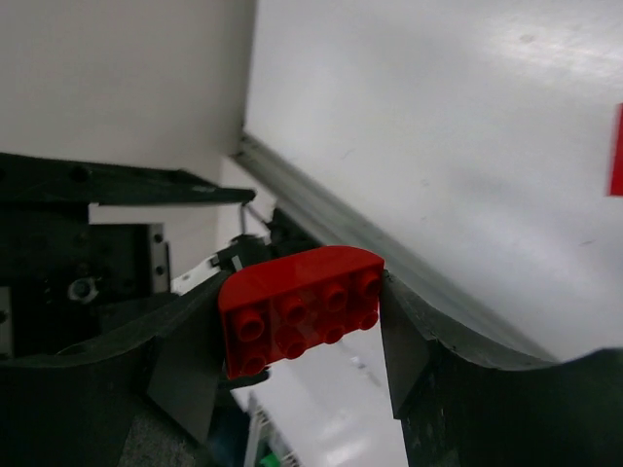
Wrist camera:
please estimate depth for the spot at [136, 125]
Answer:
63.0 centimetres.
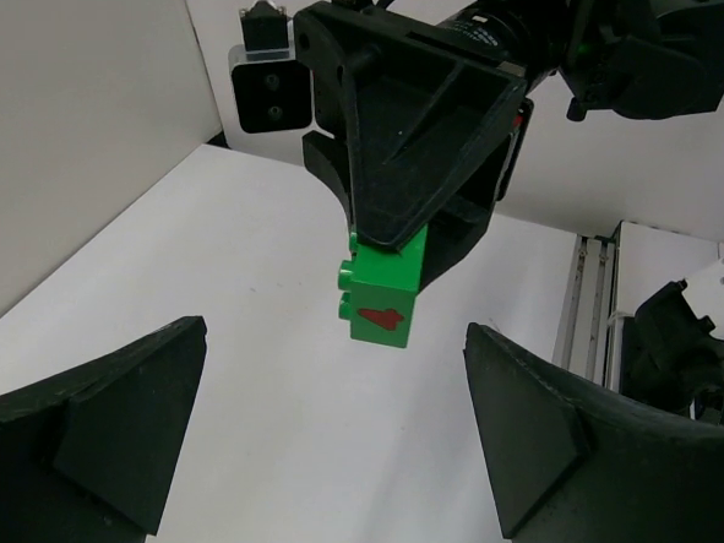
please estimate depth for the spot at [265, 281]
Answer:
67.9 centimetres.
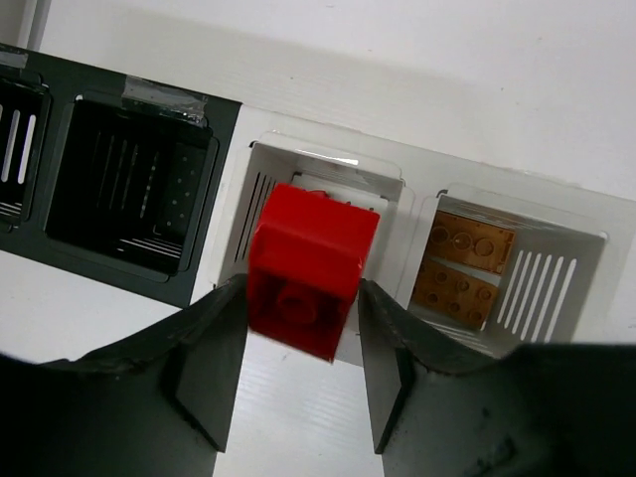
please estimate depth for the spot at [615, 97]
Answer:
28.3 centimetres.
